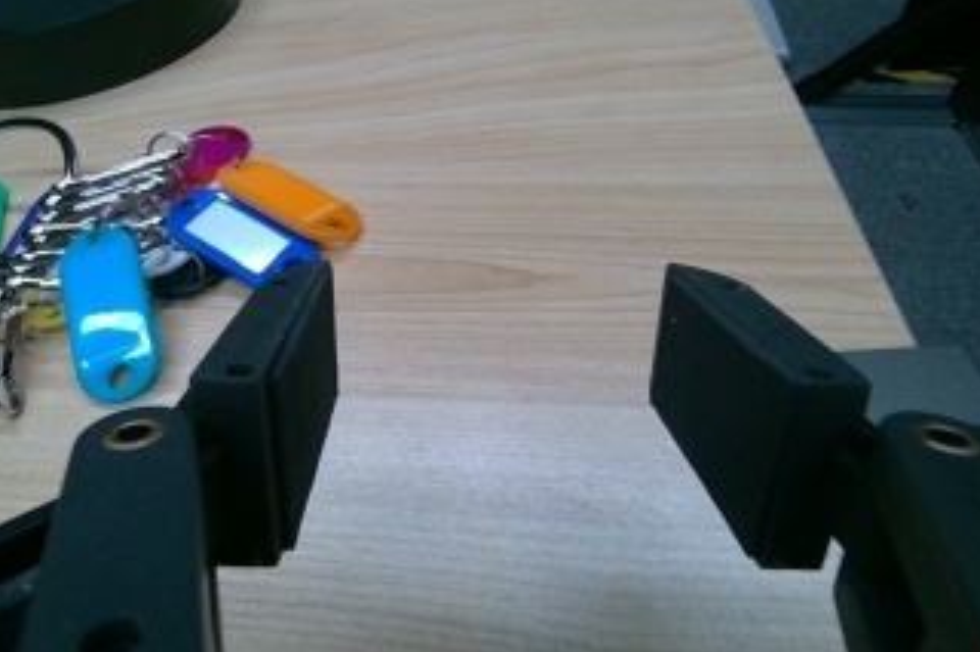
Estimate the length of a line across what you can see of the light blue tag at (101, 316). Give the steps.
Physical span ≈ 2.0 cm
Edges: (68, 324), (149, 306)
Span in pixels = √((149 − 68)² + (324 − 306)²) = 83 px
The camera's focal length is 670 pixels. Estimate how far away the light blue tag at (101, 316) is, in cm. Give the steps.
Depth = focal length × physical span ÷ span in pixels = 670 × 2.0 ÷ 83 = 16.1 cm
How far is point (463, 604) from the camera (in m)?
0.123
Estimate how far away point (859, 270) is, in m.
0.167
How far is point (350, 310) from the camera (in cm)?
17.6
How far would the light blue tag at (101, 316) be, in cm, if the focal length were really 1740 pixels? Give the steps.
Depth = focal length × physical span ÷ span in pixels = 1740 × 2.0 ÷ 83 = 41.9 cm
